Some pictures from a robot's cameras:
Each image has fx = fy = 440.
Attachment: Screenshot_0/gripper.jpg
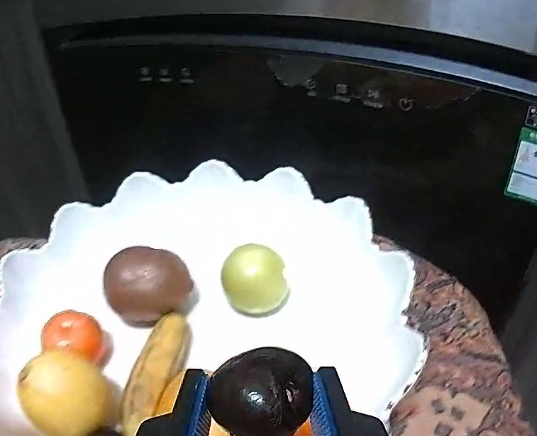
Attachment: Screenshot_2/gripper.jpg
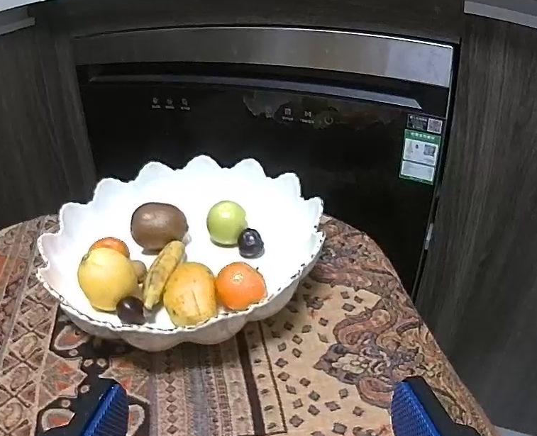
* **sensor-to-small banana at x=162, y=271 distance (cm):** 41
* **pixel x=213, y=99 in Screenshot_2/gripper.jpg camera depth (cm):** 60
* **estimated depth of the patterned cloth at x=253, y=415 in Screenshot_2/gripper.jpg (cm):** 31
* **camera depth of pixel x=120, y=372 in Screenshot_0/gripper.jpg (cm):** 27
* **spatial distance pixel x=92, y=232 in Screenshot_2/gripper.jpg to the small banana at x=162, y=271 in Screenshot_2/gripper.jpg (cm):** 12
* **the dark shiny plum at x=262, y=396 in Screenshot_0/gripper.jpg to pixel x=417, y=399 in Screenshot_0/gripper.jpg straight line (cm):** 19
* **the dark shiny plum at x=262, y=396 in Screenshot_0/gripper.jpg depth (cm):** 10
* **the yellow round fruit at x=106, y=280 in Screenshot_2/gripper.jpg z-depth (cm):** 37
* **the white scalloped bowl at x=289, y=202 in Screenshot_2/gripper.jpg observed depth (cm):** 48
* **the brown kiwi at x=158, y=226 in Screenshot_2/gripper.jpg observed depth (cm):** 46
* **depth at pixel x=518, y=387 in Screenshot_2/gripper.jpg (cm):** 61
